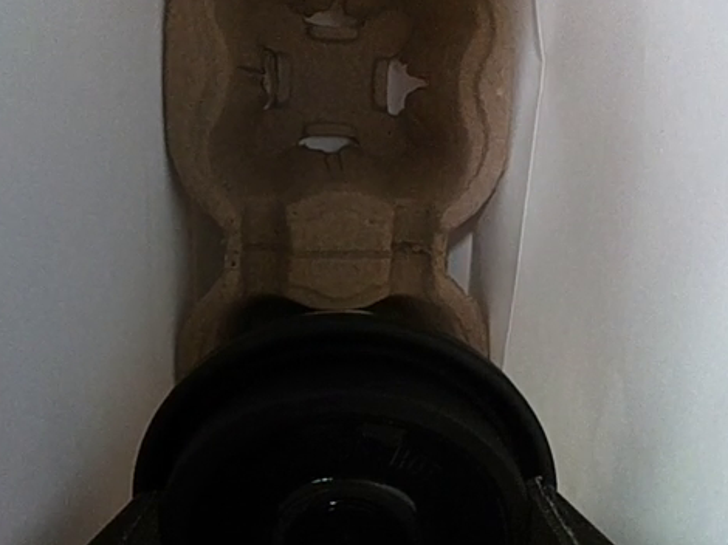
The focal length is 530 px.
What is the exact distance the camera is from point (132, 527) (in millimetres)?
78

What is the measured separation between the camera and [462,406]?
0.276ft

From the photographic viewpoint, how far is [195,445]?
7.6cm

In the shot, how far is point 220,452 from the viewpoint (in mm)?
76

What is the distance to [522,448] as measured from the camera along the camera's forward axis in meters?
0.091

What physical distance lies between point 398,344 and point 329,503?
29mm

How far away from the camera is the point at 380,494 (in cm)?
7.9

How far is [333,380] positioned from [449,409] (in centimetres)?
1.9

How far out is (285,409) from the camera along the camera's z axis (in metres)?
0.075

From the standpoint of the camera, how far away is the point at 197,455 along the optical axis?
0.247ft

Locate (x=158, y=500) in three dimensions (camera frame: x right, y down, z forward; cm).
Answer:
(-3.5, 4.0, 8.1)

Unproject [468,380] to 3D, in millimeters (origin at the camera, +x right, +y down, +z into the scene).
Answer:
(18, 19, 89)

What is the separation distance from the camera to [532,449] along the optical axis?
0.301 feet

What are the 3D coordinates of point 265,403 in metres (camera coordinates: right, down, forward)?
(-0.014, 0.019, 0.075)
